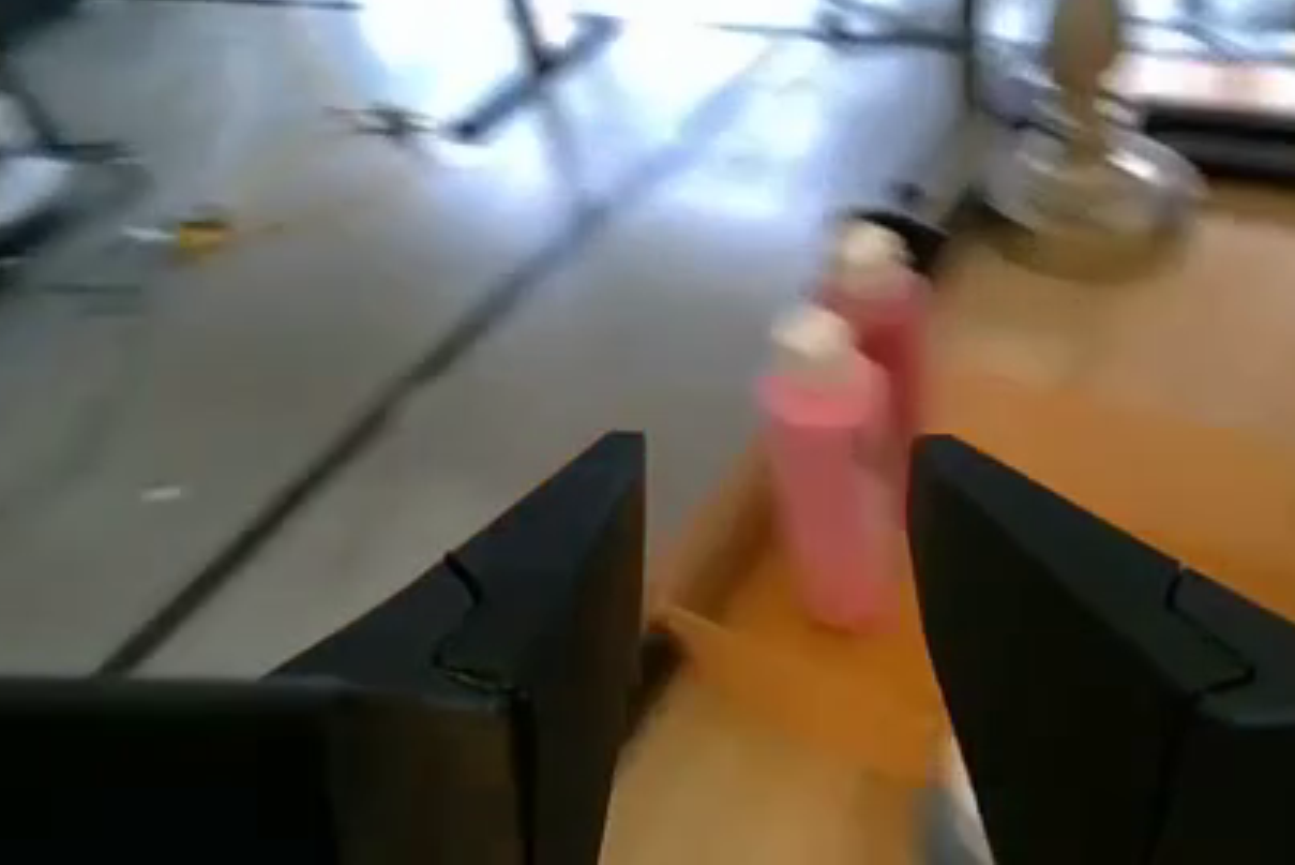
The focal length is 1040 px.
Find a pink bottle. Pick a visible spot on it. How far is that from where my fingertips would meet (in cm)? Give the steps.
Where the fingertips would meet: pixel (774, 478), depth ≈ 11.0 cm
Pink bottle: pixel (821, 384), depth ≈ 41.0 cm
Ahead = object depth - fingertip depth = 41.0 - 11.0 = 30.0 cm
Right of the fingertips ≈ 4.6 cm
Down from the fingertips ≈ 1.5 cm
Distance = √(ahead² + right² + down²) = √(30.0² + 4.6² + 1.5²) = 30.4 cm
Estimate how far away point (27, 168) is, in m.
2.99
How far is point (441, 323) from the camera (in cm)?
224.4
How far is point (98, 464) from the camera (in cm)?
207.6
